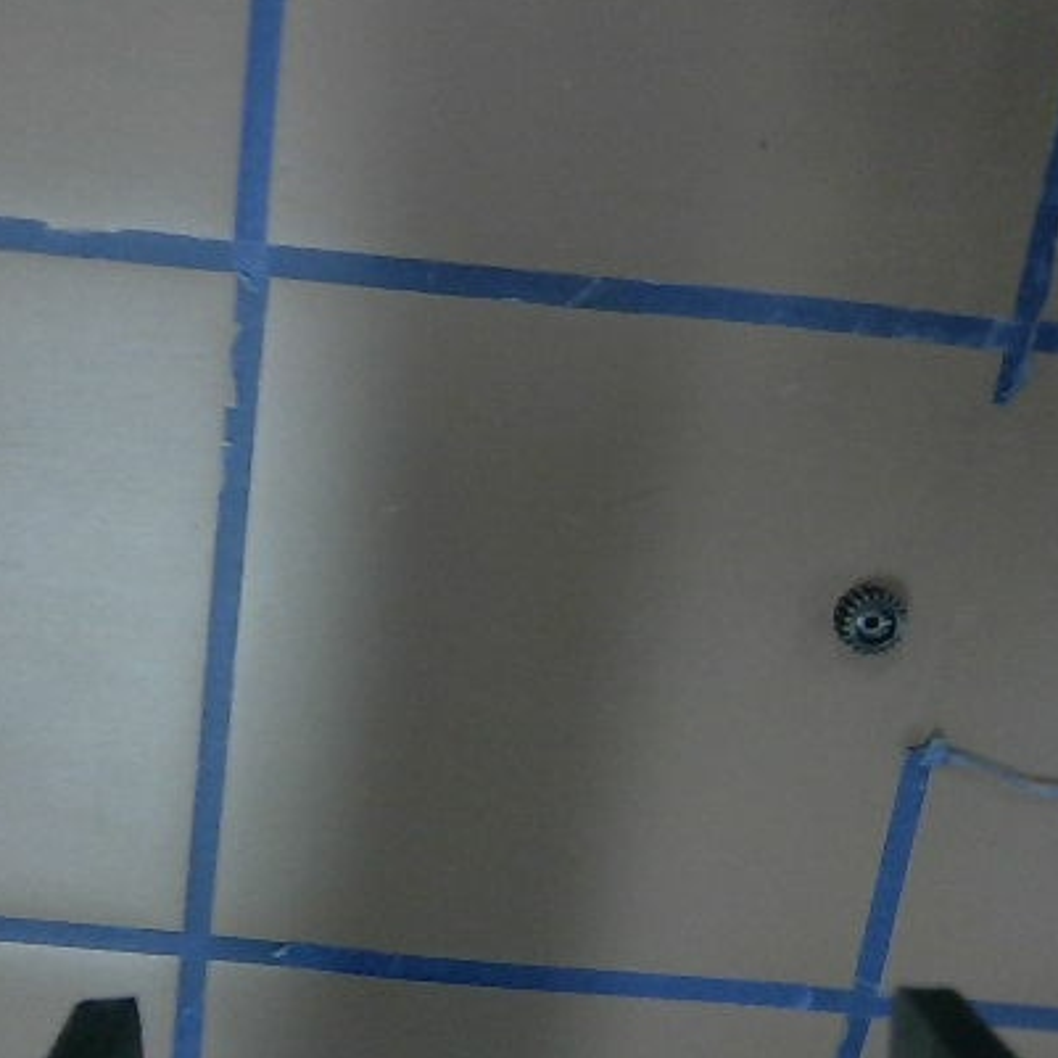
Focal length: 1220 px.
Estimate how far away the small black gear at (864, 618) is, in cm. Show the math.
Physical span ≈ 2.3 cm
Endpoints: (835, 618), (906, 618)
Span in the image = 906 - 835 = 71 px
Depth = focal length × physical span / span in the image = 1220 × 2.3 / 71 = 39.5 cm
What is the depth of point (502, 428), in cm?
39.1
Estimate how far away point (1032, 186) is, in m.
0.373
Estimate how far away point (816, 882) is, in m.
0.432
